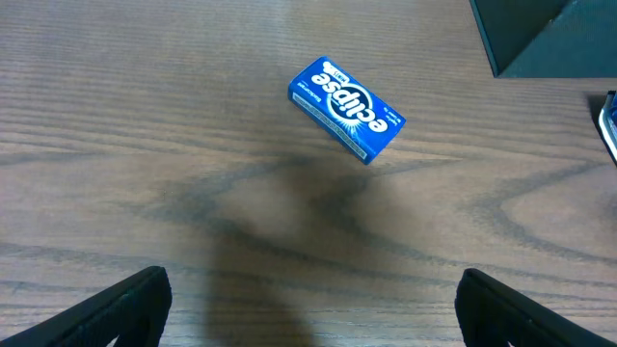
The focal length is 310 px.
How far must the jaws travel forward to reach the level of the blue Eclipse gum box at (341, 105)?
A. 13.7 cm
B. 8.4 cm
A. 13.7 cm
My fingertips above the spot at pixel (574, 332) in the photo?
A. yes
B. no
A. yes
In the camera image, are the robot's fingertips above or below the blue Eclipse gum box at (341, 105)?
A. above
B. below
B. below
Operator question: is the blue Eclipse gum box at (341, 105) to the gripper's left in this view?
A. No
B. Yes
A. No
